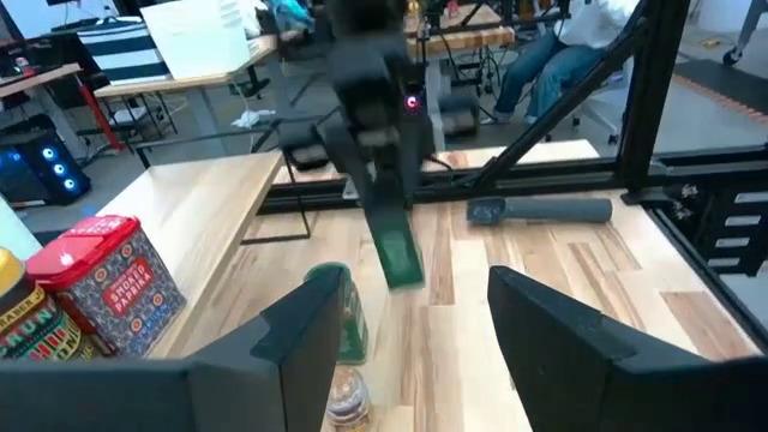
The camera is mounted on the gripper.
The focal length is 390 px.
the green-lidded jar at <353, 348> lateral offset from the gripper axis	4.4 centimetres to the left.
depth of the green-lidded jar at <353, 348>	38.9 centimetres.
in-hand camera vertical offset from the gripper's centerline to the green-lidded jar at <353, 348>	19.9 centimetres down.
